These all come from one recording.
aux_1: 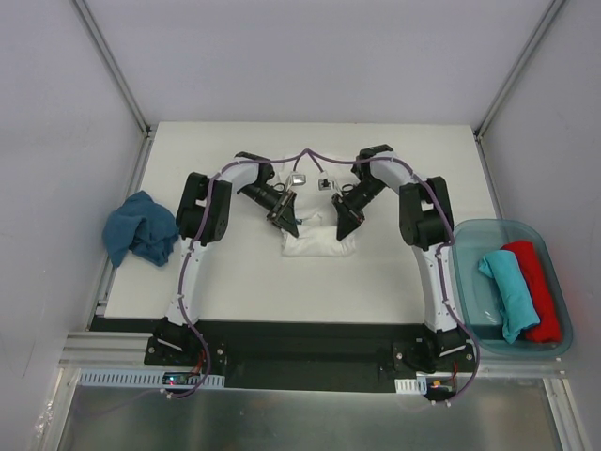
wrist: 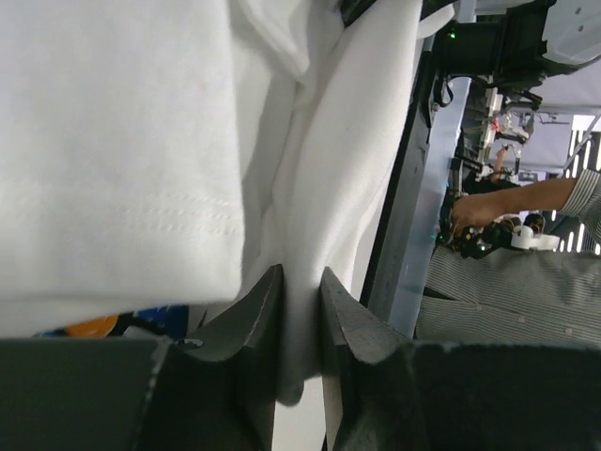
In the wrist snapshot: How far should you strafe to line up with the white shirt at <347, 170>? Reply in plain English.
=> About 1.9 centimeters to the right.
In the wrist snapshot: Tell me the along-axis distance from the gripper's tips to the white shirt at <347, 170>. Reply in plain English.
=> Close to 2.5 centimeters.
